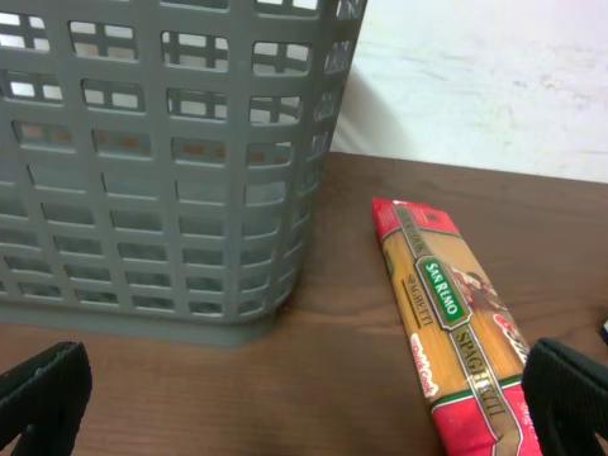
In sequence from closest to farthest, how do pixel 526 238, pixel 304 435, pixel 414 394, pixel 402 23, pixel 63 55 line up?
1. pixel 63 55
2. pixel 304 435
3. pixel 414 394
4. pixel 526 238
5. pixel 402 23

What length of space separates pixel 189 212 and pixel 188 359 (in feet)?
0.427

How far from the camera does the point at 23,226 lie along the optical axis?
22.2 centimetres

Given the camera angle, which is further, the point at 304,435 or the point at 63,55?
the point at 304,435

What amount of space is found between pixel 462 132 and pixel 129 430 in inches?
21.60

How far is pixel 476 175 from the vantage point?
0.601 m

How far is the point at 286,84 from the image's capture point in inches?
6.93

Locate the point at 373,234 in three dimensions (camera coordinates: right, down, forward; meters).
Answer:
(0.075, 0.007, 0.446)

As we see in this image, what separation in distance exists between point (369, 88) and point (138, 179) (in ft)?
1.424

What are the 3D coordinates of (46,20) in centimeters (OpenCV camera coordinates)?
(-9.8, -7.9, 15.6)

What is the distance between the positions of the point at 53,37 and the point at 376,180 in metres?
0.439

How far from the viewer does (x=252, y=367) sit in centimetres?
29.1

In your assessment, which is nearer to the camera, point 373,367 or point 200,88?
point 200,88

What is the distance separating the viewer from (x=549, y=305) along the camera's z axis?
0.377m

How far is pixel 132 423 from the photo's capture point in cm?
24.9

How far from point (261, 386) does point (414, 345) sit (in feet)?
0.387

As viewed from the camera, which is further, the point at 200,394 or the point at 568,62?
the point at 568,62

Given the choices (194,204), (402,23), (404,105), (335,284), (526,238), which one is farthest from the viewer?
(404,105)

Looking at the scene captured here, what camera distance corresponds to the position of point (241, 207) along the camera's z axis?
8.38 inches

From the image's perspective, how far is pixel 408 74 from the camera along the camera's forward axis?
0.550 m

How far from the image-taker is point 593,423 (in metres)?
0.072

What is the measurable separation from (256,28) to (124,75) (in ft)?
0.192

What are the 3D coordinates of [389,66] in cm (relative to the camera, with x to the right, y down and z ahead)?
(11.5, -21.6, 54.5)
